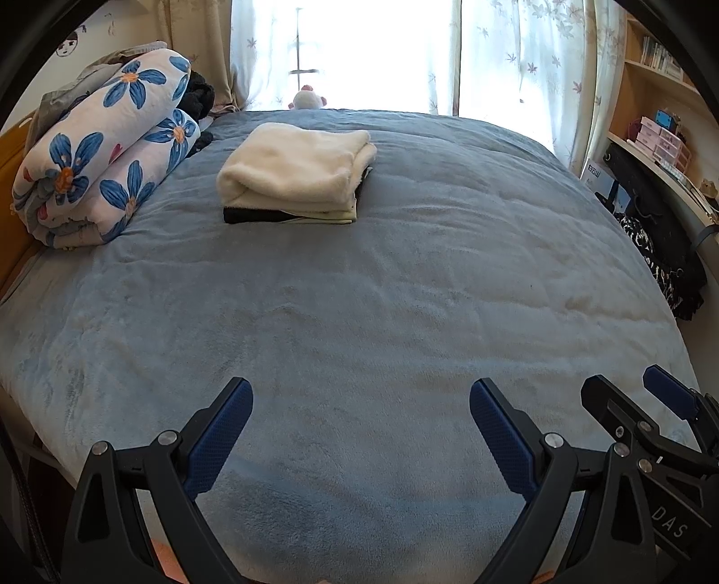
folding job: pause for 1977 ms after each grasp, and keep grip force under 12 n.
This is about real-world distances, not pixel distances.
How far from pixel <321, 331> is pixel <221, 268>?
21.1 centimeters

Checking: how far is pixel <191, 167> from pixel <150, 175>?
14.9 centimeters

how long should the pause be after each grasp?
1977 ms

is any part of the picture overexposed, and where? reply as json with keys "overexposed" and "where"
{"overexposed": true, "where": "window"}

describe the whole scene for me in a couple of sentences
a gripper is held over a bed with a greyish-blue cover, with a folded cream fabric item on it and a rolled floral duvet at the left. behind the bed is a window with pale leaf-patterned curtains, and there are wooden shelves with books and bits on the right.

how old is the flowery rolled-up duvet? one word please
unknown

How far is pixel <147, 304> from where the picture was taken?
35.0 centimeters

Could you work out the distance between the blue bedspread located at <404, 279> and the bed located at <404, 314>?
6.8 centimeters

